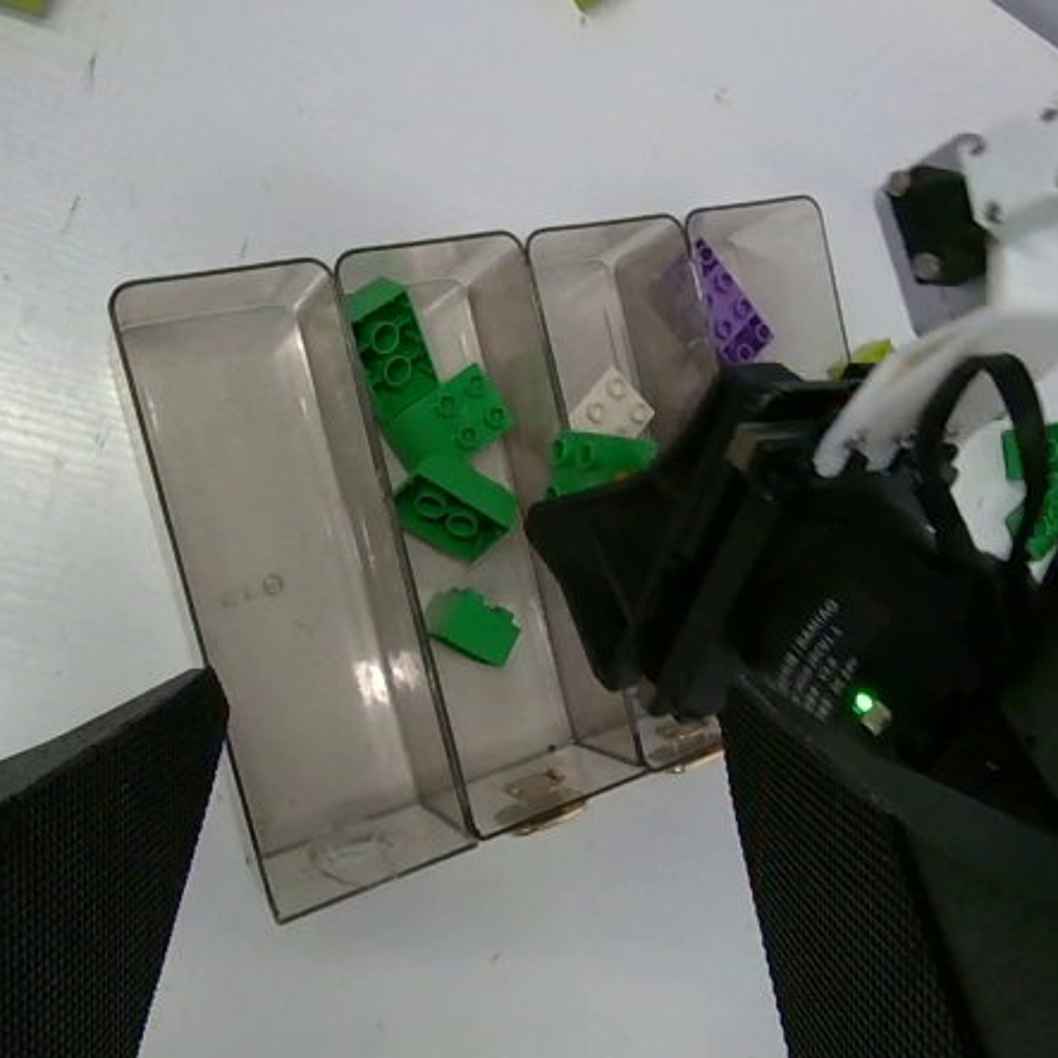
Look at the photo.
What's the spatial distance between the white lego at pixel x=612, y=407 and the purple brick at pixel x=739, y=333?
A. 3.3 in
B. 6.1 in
A. 3.3 in

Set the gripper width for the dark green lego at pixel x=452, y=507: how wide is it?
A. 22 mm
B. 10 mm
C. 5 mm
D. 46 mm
D. 46 mm

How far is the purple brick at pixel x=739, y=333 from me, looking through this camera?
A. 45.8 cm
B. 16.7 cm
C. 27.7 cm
A. 45.8 cm

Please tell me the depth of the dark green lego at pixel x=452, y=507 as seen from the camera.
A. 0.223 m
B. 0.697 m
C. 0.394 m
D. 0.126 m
C. 0.394 m

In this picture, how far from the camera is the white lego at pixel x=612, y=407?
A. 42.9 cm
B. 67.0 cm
A. 42.9 cm

